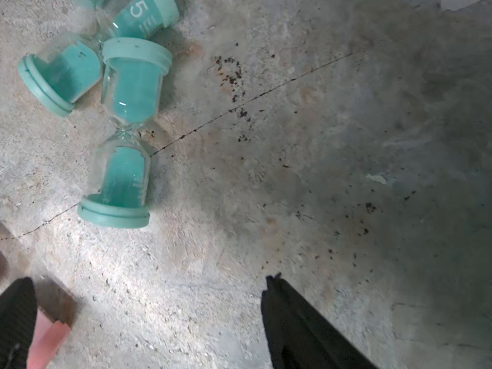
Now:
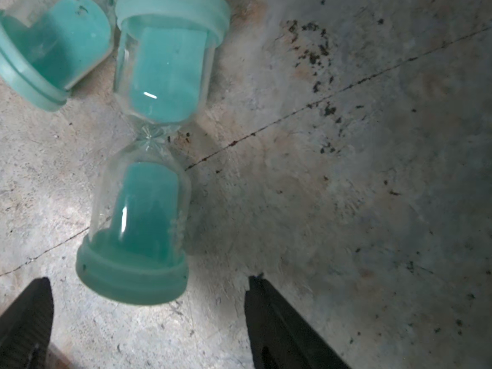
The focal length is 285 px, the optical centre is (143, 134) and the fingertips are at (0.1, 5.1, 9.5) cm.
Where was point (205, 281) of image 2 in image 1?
[165, 231]
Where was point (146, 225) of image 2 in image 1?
[122, 185]
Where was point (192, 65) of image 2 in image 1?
[150, 86]
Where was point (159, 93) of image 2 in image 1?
[129, 103]
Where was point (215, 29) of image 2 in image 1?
[162, 65]
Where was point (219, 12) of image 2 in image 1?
[163, 56]
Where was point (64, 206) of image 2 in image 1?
[70, 184]
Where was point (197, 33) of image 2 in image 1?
[152, 68]
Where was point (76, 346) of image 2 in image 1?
[77, 282]
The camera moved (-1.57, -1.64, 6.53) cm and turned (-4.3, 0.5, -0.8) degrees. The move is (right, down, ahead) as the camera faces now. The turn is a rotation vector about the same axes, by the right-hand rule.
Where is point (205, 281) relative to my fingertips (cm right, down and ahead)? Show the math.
Same point in image 1: (165, 231)
Lens distortion: small
Corrected for the turn = (165, 231) rotated by (4.3, -0.5, 0.8) degrees = (161, 208)
Disparity in y = 208 - 281 = -73 px
Pixels from centre = 208 - 134 = 74 px
Depth = (focal length × move down - pixels from centre × move ahead) / disparity = (285 × (-1.64) - 74 × 6.53) / (-73) = (-467.4 - 483.22) / (-73) = -950.62 / (-73) = 13.0 cm
Right of the camera ≈ 2.8 cm
Down from the camera ≈ 6.3 cm
From the fingertips = (right, down, depth) - fingertips = (2.8, 6.3, 13.0) - (0.1, 5.1, 9.5) = (2.7, 1.2, 3.5) cm
Between the fingers? no
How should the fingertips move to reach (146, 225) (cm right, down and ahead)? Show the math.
Same point in image 1: (122, 185)
Lens distortion: small
Corrected for the turn = (122, 185) rotated by (4.3, -0.5, 0.8) degrees = (119, 163)
Disparity in y = 163 - 225 = -62 px
Pixels from centre = 163 - 134 = 29 px
Depth = (focal length × move down - pixels from centre × move ahead) / disparity = (285 × (-1.64) - 29 × 6.53) / (-62) = (-467.4 - 189.37) / (-62) = -656.77 / (-62) = 10.6 cm
Right of the camera ≈ 0.1 cm
Down from the camera ≈ 3.2 cm
From the fingertips = (right, down, depth) - fingertips = (0.1, 3.2, 10.6) - (0.1, 5.1, 9.5) = (0.0, -1.9, 1.1) cm
Between the fingers? no
